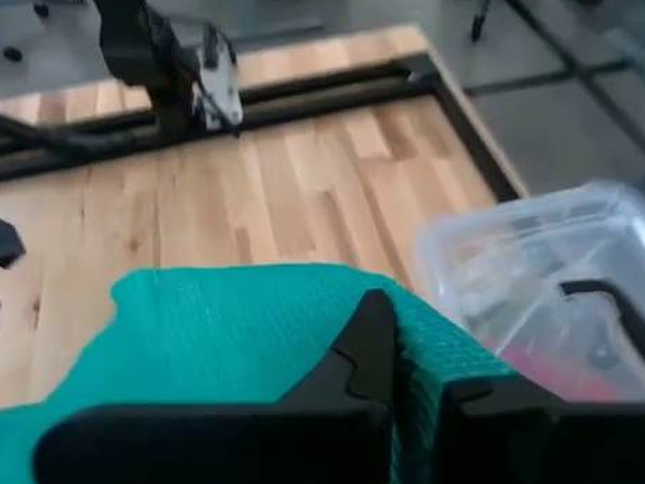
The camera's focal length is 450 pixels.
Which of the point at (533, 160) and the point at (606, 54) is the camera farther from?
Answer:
The point at (606, 54)
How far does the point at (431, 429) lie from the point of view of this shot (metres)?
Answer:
0.070 m
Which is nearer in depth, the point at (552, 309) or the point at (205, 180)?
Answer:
The point at (552, 309)
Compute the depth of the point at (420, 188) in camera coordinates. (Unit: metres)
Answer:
0.560 m
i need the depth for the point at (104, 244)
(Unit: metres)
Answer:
0.550 m
